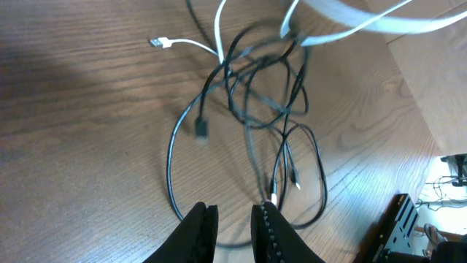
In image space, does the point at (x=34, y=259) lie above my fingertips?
no
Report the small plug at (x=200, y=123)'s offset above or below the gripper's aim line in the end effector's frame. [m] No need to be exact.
down 0.06 metres
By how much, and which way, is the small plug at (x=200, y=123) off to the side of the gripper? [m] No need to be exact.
left 0.05 metres
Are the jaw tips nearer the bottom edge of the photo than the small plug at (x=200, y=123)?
yes
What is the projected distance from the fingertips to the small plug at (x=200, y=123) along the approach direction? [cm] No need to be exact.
22 centimetres
